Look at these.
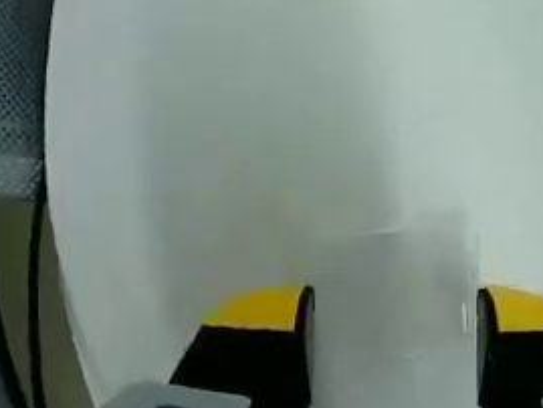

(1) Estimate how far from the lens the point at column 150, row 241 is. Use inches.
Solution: ~6.4in
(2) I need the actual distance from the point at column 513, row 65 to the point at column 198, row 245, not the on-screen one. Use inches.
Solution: ~5.2in
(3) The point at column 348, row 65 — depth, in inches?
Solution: ~5.6in
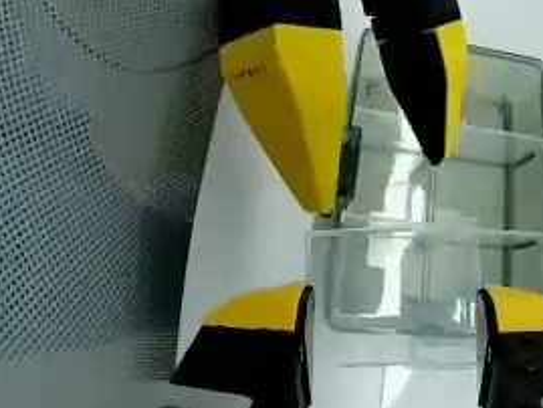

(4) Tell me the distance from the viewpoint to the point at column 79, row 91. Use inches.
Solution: ~9.0in
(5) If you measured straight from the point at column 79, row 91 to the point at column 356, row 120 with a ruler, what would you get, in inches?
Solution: ~6.3in
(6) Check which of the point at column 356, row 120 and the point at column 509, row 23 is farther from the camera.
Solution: the point at column 509, row 23
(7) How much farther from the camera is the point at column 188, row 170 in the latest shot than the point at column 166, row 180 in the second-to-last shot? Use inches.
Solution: 4.7in
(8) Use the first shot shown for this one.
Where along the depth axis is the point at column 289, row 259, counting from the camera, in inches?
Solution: ~5.8in
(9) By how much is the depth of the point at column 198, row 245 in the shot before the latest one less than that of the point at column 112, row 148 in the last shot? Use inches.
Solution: 3.7in
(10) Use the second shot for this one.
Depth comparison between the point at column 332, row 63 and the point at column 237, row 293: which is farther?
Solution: the point at column 237, row 293
